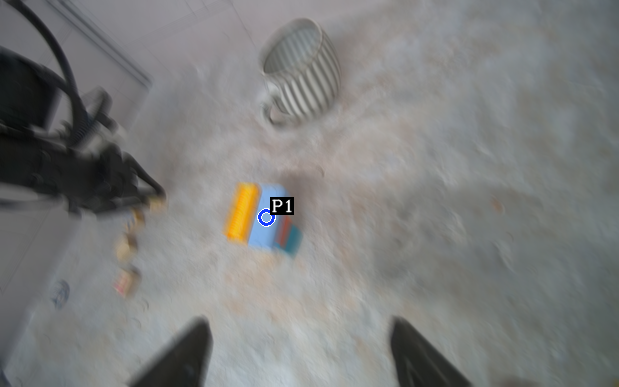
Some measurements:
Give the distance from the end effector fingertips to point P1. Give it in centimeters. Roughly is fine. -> 13
